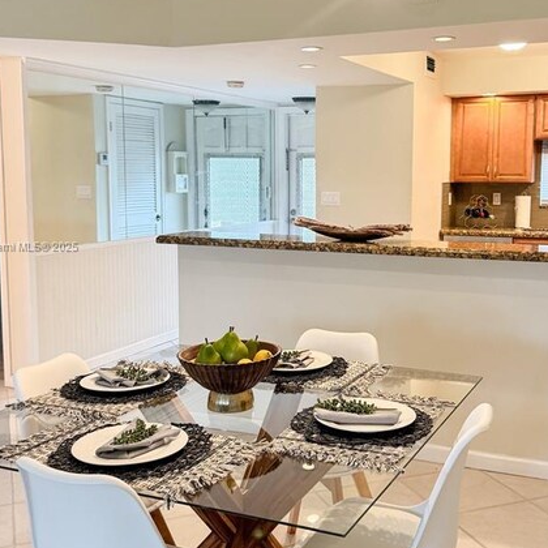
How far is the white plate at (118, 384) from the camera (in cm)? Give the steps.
Edge pixels: (78, 382), (169, 379)
True size ≈ 29.5 cm
Size in pixels = sqrt((169 - 78)^2 + (382 - 379)^2) = 91 px
Focal length ≈ 710 px
Distance from the camera = focal length * true size / size in pixels = 710 * 29.5 / 91 = 230.2 cm
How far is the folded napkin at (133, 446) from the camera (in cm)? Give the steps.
Edge pixels: (97, 448), (177, 436)
True size ≈ 20.7 cm
Size in pixels = sqrt((177 - 97)^2 + (448 - 436)^2) = 81 px
Distance from the camera = focal length * true size / size in pixels = 710 * 20.7 / 81 = 181.4 cm
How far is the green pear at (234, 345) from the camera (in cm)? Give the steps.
Edge pixels: (230, 326), (248, 360)
True size ≈ 11.5 cm
Size in pixels = sqrt((248 - 230)^2 + (360 - 326)^2) = 38 px
Distance from the camera = focal length * true size / size in pixels = 710 * 11.5 / 38 = 214.9 cm
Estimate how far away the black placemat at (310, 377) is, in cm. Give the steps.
Edge pixels: (271, 384), (349, 363)
True size ≈ 28.1 cm
Size in pixels = sqrt((349 - 271)^2 + (384 - 363)^2) = 81 px
Distance from the camera = focal length * true size / size in pixels = 710 * 28.1 / 81 = 246.3 cm
